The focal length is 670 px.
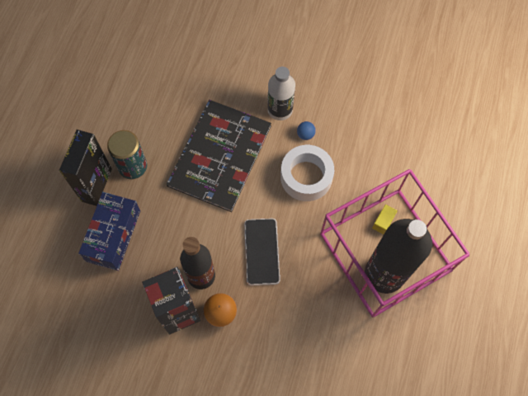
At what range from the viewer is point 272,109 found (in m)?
1.51

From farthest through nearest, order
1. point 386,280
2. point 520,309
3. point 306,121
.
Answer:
point 306,121
point 520,309
point 386,280

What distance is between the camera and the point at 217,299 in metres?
1.34

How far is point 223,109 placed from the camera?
154.5cm

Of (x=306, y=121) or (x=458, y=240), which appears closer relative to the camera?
(x=458, y=240)

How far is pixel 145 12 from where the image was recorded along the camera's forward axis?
1.65m

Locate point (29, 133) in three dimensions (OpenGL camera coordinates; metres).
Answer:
(-0.538, 0.148, -1.536)

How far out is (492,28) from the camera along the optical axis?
164.5cm

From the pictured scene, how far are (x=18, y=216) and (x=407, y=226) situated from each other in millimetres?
841

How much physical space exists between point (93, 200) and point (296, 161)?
1.480 ft

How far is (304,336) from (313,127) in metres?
0.46

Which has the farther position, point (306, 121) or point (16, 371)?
point (306, 121)

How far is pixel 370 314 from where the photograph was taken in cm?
138.9

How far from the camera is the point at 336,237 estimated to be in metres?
1.45

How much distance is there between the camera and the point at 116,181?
1.50 meters

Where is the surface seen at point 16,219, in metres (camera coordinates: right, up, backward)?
(-0.539, -0.046, -1.464)

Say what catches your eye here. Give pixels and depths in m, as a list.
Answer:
- can (127,154): 1.386 m

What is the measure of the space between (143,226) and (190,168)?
16.4cm
